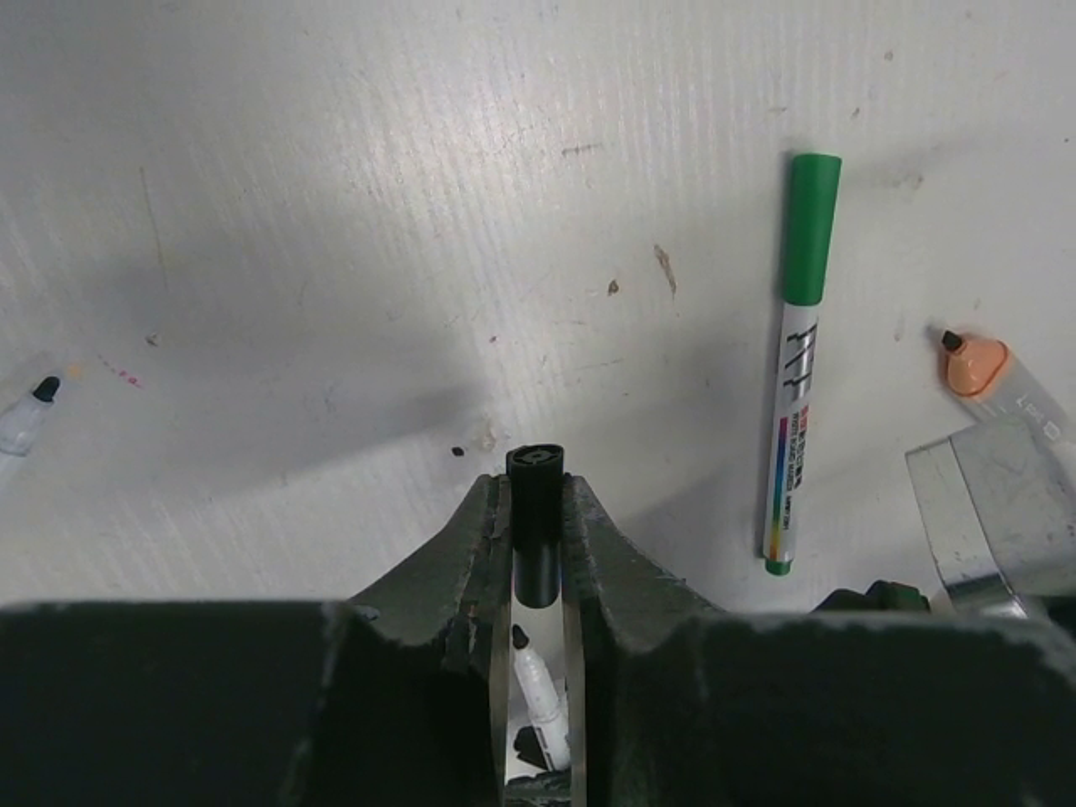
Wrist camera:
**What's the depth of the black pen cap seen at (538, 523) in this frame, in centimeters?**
That's 13.8cm.

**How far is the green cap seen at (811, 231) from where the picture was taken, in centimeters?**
The camera is 18.2cm from the green cap seen at (811, 231).

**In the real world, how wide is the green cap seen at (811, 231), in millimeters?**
I'd estimate 12mm.

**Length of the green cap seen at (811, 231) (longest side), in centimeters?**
About 4.1cm.

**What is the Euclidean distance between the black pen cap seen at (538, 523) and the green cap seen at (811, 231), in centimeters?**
About 11.4cm, straight-line.

